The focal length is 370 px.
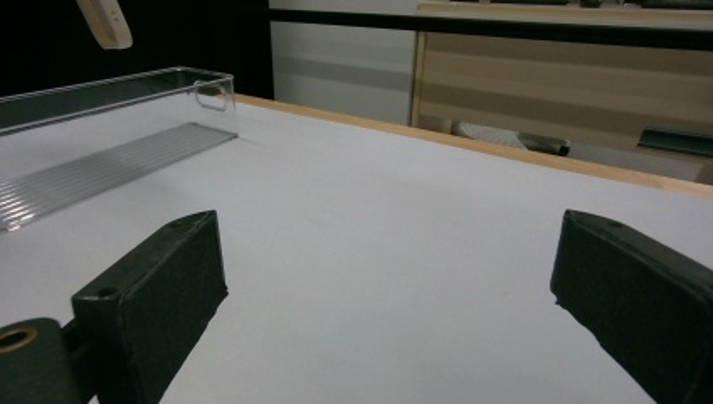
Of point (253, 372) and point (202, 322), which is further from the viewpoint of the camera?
point (253, 372)

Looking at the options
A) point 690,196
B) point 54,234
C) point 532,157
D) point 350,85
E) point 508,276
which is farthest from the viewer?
point 350,85

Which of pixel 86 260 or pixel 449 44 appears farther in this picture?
pixel 449 44

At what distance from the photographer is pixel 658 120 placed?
115.9cm

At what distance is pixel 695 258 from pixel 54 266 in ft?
1.456

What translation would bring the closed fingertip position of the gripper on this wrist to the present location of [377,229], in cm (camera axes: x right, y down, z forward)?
(0.8, 1.5, 17.4)

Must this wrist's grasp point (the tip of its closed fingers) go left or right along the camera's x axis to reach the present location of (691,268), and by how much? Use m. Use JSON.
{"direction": "right", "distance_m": 0.053}

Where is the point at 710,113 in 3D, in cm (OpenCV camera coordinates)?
(105.9, -26.3, 108.7)

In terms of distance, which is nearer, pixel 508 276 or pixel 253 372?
pixel 253 372

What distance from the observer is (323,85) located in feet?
5.613

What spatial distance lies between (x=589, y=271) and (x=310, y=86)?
1.791 m

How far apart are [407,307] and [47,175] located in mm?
371

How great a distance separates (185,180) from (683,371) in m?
0.367

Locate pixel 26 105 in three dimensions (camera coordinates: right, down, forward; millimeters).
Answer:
(-304, -89, 335)

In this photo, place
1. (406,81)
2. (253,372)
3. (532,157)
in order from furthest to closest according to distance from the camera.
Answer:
(406,81) → (532,157) → (253,372)

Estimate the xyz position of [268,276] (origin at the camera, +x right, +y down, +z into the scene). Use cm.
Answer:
(-5.7, 4.9, 23.8)

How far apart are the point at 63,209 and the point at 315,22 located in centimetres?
114.8

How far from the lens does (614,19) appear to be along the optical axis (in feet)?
3.606

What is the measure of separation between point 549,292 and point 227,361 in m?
0.194

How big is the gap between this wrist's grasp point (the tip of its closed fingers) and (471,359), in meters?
0.118

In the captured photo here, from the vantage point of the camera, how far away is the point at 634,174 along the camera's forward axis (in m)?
0.421

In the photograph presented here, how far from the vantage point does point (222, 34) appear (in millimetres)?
1359

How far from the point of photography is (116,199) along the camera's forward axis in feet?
1.046

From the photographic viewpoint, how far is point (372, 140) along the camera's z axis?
0.448m

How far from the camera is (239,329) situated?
0.202m

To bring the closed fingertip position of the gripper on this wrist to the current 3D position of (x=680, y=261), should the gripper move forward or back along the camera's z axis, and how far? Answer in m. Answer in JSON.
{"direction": "back", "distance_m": 0.044}

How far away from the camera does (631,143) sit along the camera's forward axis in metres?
1.230
